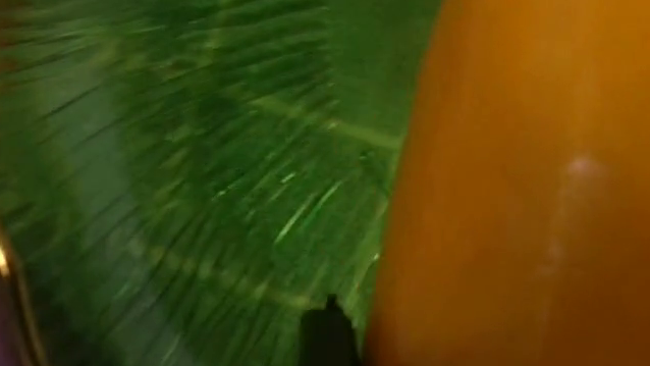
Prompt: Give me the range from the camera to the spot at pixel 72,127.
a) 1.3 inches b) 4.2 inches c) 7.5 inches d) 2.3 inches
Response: c

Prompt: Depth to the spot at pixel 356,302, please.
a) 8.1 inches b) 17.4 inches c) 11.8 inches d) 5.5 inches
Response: a

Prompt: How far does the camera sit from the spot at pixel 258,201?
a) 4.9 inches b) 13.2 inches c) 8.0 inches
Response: c

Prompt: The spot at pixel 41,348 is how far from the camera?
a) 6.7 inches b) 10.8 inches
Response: a

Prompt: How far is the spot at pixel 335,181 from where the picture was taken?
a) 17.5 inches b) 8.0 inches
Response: b

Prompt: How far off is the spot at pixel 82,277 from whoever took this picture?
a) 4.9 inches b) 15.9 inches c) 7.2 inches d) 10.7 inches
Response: c

